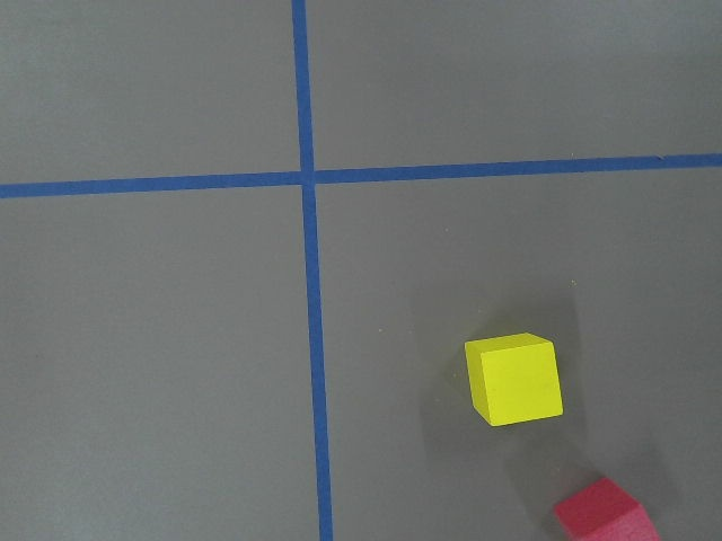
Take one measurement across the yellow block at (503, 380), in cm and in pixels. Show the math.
Physical size ≈ 6.4 cm
Opposite edges: (469, 385), (557, 373)
Apparent size = sqrt((557 - 469)^2 + (385 - 373)^2) = 89 px
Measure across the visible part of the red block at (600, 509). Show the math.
Physical size ≈ 6.3 cm
Opposite edges: (555, 509), (644, 509)
Apparent size = 644 - 555 = 89 px
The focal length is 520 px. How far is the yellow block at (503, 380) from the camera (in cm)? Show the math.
Depth = focal length * physical size / apparent size = 520 * 6.4 / 89 = 37.4 cm
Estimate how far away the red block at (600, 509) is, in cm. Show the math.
Depth = focal length * physical size / apparent size = 520 * 6.3 / 89 = 36.8 cm
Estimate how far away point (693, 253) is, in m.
0.399
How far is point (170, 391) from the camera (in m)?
0.391
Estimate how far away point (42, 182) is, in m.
0.388
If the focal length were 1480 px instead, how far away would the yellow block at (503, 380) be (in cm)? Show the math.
Depth = focal length * physical size / apparent size = 1480 * 6.4 / 89 = 106.4 cm
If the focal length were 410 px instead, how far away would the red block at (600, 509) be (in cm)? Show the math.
Depth = focal length * physical size / apparent size = 410 * 6.3 / 89 = 29.0 cm
